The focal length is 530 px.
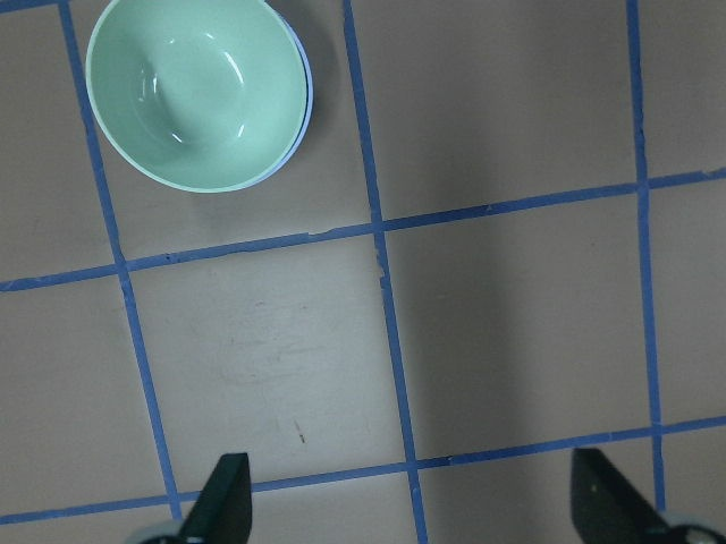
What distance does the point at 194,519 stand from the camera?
4.44 inches

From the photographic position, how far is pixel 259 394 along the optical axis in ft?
1.664

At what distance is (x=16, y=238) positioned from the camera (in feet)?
1.587

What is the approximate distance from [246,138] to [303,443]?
29.3 centimetres

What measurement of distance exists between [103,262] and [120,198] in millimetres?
62

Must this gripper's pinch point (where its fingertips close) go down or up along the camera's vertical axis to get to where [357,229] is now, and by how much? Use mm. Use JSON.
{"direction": "up", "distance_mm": 98}

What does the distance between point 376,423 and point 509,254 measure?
0.675ft

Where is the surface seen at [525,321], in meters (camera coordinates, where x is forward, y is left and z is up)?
(0.492, -0.149, -0.044)

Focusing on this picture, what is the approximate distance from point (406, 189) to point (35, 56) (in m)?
0.345

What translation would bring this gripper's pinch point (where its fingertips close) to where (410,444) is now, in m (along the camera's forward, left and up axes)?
(0.354, -0.031, -0.109)

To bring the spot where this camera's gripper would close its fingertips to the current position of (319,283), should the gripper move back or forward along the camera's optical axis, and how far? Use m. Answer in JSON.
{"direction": "forward", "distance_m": 0.328}

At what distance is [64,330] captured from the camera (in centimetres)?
49.8

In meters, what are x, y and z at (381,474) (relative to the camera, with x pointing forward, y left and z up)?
(0.519, -0.015, -0.198)

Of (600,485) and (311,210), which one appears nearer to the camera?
(600,485)

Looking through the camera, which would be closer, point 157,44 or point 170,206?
point 157,44

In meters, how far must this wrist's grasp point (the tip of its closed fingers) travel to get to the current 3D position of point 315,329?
0.341

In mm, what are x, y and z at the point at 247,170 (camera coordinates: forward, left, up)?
(422, 95, 83)

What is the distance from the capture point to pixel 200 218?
0.480 meters

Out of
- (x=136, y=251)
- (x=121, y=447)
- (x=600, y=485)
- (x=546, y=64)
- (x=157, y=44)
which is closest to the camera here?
(x=600, y=485)

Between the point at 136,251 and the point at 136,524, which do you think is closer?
the point at 136,251

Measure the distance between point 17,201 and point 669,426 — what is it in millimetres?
649

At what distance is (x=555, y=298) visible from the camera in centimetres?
48.8

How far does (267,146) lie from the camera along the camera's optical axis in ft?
1.432

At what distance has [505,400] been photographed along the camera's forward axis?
505 millimetres

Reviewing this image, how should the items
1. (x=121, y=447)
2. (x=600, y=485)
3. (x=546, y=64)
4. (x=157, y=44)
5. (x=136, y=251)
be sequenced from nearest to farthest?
(x=600, y=485) → (x=157, y=44) → (x=546, y=64) → (x=136, y=251) → (x=121, y=447)

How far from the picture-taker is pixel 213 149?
0.458 meters

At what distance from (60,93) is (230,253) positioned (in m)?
0.203
